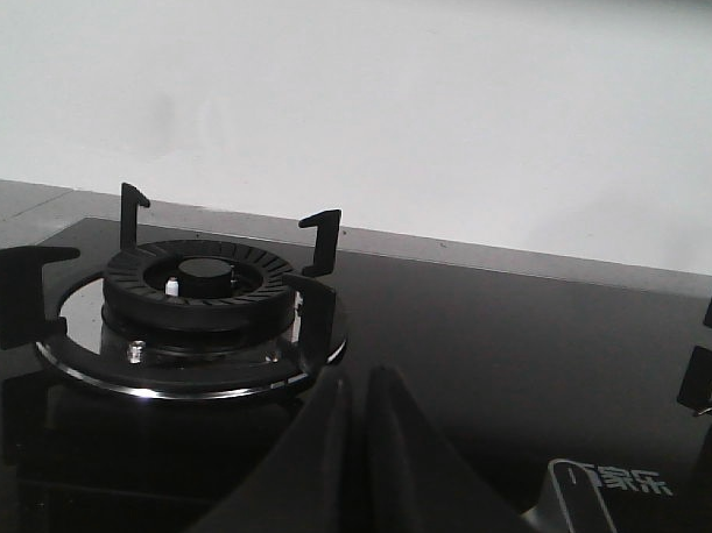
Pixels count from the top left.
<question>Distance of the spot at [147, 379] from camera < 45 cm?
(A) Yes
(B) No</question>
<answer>A</answer>
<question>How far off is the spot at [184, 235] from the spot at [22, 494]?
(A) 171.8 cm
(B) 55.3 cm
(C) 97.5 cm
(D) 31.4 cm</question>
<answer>D</answer>
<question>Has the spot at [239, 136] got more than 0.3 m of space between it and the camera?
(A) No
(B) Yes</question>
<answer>B</answer>
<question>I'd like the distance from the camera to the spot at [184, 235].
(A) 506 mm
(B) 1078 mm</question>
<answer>A</answer>
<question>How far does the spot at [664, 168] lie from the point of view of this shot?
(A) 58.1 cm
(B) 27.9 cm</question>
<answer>A</answer>
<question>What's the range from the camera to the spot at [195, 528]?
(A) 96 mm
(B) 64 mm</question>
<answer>B</answer>
